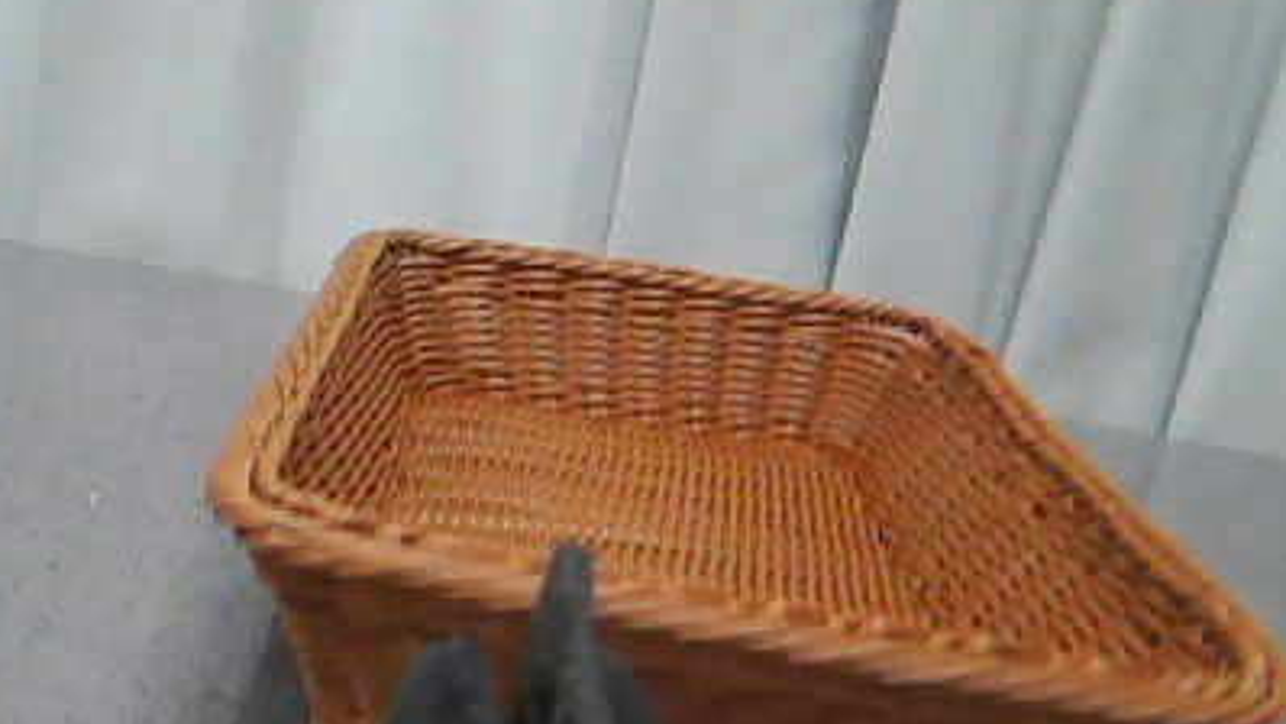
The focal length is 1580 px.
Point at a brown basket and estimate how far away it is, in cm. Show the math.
Location: (922, 641)
Edges: (219, 465), (1268, 637)
Size in the image = √((1268 − 219)² + (637 − 465)²) = 1063 px
Real size ≈ 24.0 cm
Depth = focal length × real size / size in the image = 1580 × 24.0 / 1063 = 35.7 cm
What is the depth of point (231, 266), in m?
0.79
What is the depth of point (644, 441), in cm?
60.7
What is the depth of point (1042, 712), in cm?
32.2
